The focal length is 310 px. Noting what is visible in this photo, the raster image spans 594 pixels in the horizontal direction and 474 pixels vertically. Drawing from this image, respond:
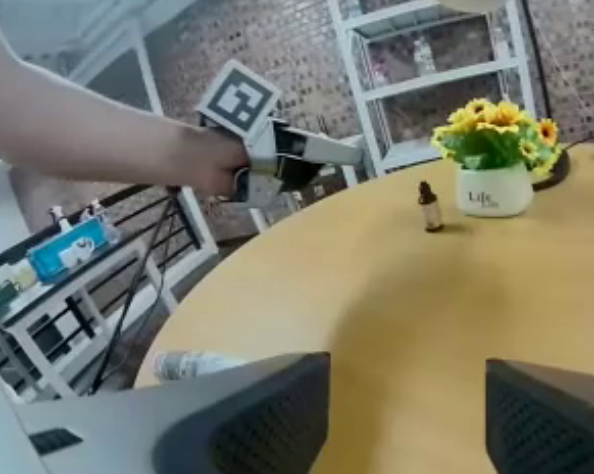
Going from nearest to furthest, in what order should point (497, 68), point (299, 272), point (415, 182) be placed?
1. point (299, 272)
2. point (415, 182)
3. point (497, 68)

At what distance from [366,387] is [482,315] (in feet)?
0.427

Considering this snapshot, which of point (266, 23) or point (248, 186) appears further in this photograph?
point (266, 23)

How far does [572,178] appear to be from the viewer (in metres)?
0.394

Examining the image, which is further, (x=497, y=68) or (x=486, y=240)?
(x=497, y=68)

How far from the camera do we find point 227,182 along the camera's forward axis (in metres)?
0.363

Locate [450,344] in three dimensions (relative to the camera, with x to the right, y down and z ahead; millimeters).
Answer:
(132, 102, 251)

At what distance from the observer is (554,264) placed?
0.850 ft

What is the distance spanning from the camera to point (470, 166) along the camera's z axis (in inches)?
14.47

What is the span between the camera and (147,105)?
3.298 metres

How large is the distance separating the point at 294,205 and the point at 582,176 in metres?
2.395

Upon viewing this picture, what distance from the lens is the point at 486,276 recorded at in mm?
303

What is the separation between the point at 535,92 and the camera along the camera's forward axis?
161.2 cm

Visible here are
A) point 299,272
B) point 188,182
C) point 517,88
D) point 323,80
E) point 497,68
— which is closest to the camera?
point 188,182

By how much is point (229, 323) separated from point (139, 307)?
2.846m

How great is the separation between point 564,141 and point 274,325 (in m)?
2.473

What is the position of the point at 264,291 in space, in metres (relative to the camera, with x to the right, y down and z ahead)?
(-0.053, 0.085, 0.512)

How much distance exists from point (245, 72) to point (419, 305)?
311mm

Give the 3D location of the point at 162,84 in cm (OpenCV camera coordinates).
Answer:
(-148.2, -150.1, 310.2)

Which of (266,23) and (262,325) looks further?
(266,23)

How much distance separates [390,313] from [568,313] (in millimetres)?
185

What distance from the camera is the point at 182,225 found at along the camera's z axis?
3.535m

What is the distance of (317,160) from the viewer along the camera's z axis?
0.357 m
